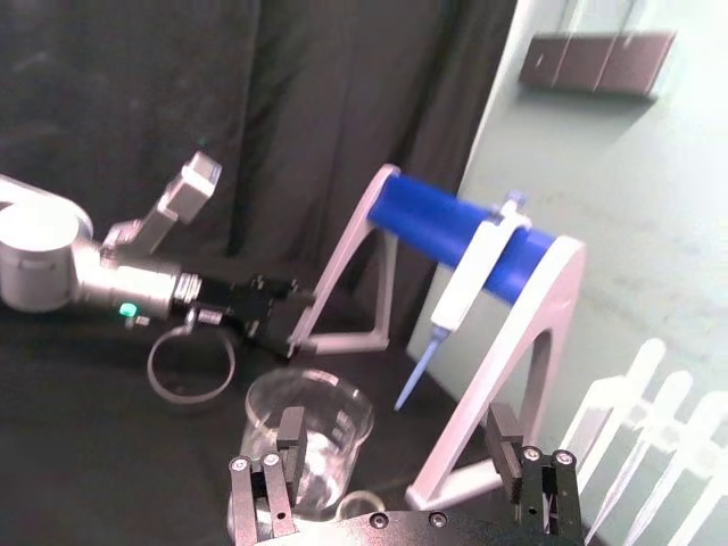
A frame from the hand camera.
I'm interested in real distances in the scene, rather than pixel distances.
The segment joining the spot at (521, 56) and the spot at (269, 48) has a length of 50.2 cm.
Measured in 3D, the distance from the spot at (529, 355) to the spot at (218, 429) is 63.8 cm.
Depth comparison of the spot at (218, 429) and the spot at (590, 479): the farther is the spot at (590, 479).
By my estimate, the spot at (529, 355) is 87.8 cm from the camera.
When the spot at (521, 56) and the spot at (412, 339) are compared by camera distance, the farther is the spot at (412, 339).
